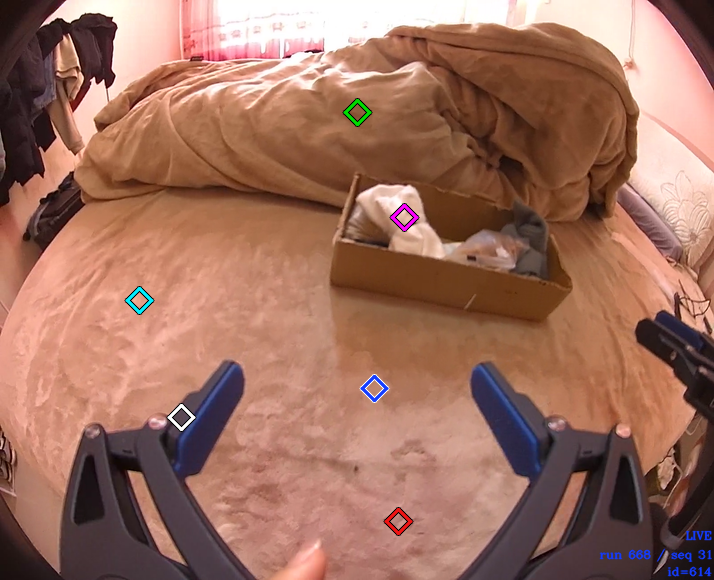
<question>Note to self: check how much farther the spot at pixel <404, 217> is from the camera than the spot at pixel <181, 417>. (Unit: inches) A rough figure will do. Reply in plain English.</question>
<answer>The front-to-back separation from the spot at pixel <181, 417> back to the spot at pixel <404, 217> is 7 inches.</answer>
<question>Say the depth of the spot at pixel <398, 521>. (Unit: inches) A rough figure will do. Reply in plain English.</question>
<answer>The distance between the lens and the spot at pixel <398, 521> is 6 inches.</answer>
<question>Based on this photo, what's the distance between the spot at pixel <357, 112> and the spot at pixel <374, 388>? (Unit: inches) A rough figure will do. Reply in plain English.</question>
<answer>The Euclidean distance from the spot at pixel <357, 112> to the spot at pixel <374, 388> measures 13 inches.</answer>
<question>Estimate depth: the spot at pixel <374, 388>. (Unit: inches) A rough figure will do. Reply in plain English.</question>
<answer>From the viewpoint of this photo, the spot at pixel <374, 388> is 8 inches away.</answer>
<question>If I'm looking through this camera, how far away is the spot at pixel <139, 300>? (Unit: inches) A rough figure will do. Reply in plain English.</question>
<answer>The estimated depth of the spot at pixel <139, 300> from the camera is 9 inches.</answer>
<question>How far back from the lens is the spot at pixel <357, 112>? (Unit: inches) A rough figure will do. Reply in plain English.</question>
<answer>In camera coordinates, the spot at pixel <357, 112> has a depth of 12 inches.</answer>
